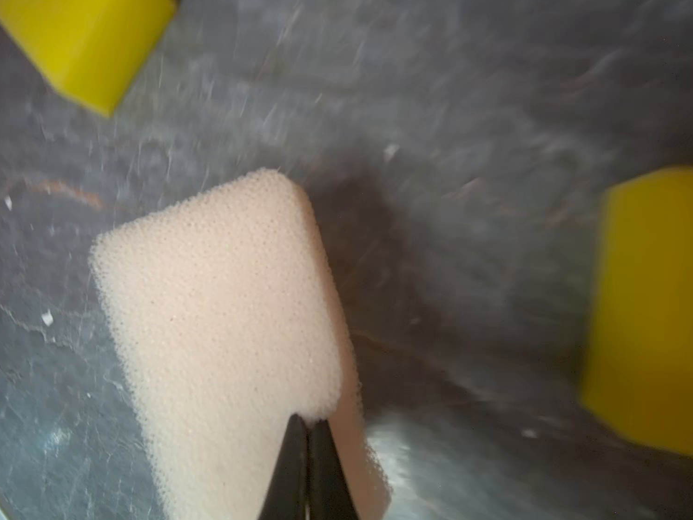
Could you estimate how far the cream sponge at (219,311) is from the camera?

Its depth is about 94 mm.

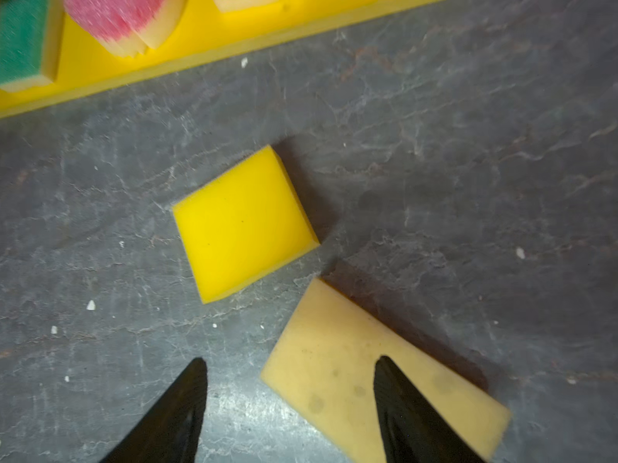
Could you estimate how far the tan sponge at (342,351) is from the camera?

Its depth is about 155 mm.

